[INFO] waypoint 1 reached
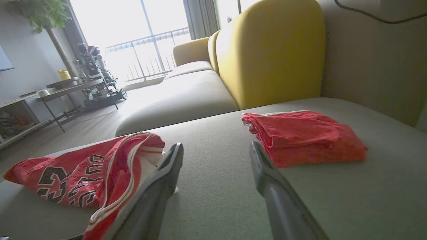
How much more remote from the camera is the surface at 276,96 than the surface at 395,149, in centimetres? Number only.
37.8
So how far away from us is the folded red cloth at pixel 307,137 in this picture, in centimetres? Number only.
26.1
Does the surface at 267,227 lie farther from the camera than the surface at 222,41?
Nope
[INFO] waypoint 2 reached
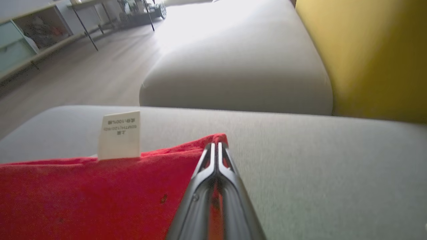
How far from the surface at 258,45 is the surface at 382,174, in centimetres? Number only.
47.2
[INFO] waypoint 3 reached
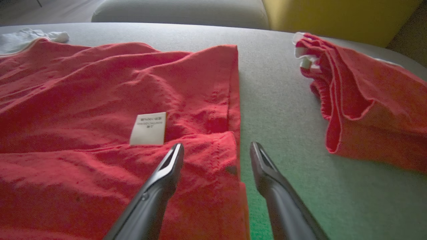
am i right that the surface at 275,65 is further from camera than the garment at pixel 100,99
Yep
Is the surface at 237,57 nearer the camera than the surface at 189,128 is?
Nope
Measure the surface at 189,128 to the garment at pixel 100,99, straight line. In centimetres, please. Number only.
10.0
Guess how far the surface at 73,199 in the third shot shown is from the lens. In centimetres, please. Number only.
11.0
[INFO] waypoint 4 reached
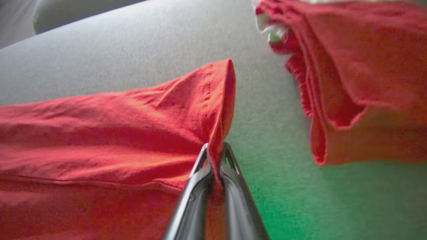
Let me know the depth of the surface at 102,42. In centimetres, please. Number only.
23.2
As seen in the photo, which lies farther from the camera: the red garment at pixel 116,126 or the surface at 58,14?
surface at 58,14
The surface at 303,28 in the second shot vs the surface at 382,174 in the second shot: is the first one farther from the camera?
Yep
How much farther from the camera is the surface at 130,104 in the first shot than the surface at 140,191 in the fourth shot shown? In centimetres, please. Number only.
248.4
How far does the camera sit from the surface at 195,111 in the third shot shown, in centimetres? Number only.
16.2
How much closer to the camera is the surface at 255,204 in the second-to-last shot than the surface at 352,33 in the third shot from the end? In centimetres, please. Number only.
25.6
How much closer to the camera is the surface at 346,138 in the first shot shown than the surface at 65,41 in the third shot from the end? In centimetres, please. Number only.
169.6
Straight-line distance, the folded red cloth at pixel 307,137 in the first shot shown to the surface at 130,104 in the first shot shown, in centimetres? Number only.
275.3
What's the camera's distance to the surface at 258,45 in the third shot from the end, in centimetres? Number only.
55.0
